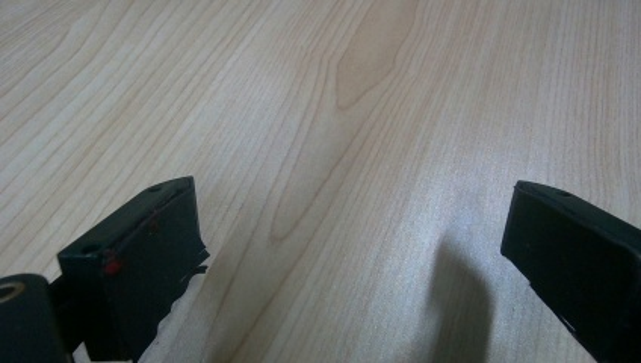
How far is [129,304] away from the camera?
0.06 meters

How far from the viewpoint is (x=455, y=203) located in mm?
115

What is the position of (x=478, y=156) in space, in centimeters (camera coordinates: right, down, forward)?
(6.0, -1.0, 12.4)

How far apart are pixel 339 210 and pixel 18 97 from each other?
0.14 metres

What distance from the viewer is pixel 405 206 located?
4.48 inches

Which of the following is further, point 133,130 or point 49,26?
point 49,26

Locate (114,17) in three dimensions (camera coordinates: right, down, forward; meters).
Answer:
(-0.097, -0.078, 0.153)

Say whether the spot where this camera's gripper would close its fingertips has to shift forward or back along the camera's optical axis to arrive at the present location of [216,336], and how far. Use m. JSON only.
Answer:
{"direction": "back", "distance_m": 0.019}

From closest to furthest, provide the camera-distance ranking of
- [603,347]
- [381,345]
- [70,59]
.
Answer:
[603,347]
[381,345]
[70,59]

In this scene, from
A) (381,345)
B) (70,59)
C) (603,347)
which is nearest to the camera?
(603,347)

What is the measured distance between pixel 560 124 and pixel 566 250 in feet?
0.28

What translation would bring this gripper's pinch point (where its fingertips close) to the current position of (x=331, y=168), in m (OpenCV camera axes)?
(-0.005, -0.012, 0.006)

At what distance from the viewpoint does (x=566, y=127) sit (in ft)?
0.43

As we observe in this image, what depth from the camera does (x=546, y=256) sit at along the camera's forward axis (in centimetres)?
7.6

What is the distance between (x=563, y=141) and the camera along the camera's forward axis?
5.02 inches

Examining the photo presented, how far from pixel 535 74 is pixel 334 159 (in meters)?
0.10

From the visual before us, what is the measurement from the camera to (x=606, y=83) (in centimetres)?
14.1

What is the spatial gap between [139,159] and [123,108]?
1.05 inches

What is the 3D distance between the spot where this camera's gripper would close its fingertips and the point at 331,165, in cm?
1.6

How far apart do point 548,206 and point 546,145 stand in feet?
0.22

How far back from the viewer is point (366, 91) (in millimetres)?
136

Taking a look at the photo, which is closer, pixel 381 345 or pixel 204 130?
pixel 381 345

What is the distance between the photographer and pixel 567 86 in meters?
0.14

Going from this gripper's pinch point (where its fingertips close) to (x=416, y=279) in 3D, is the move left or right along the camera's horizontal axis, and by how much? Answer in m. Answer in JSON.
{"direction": "right", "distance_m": 0.021}

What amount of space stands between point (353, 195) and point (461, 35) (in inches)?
3.90

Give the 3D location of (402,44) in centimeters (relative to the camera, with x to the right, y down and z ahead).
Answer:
(3.7, -6.3, 14.9)
